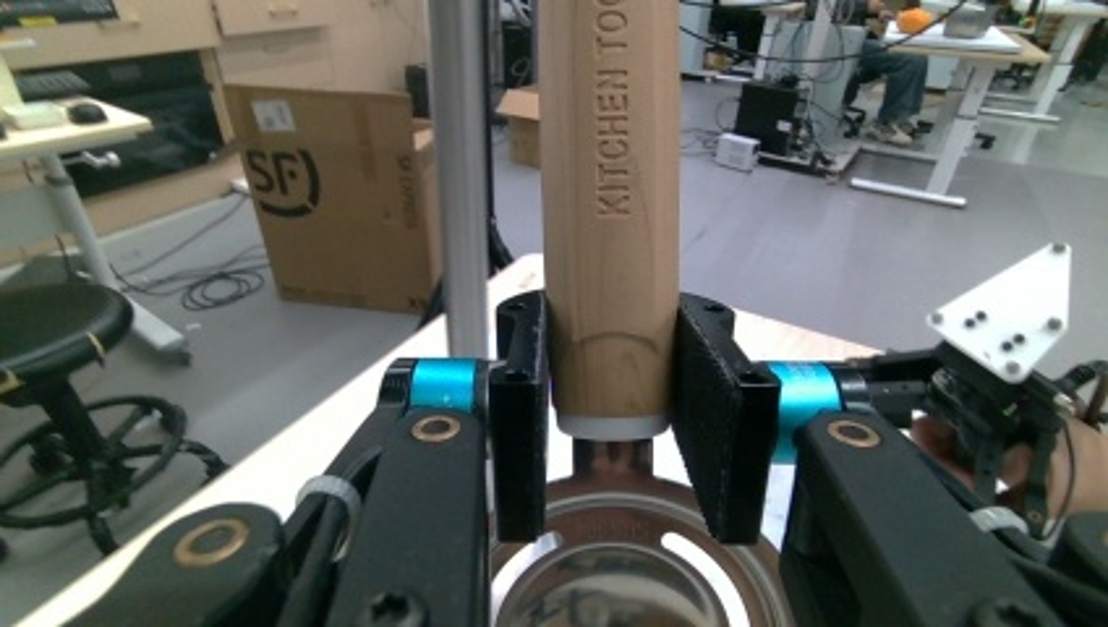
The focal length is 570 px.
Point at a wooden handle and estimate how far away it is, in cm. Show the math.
Location: (610, 79)
Opposite edges: (544, 220), (678, 220)
Span in the image = 678 - 544 = 134 px
True span: about 2.1 cm
Distance from the camera = focal length * true span / span in the image = 570 * 2.1 / 134 = 8.9 cm
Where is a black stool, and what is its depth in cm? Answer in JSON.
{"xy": [64, 320], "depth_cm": 91.8}
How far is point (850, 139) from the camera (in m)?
3.392
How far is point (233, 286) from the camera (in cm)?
187.1
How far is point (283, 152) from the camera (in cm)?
153.6
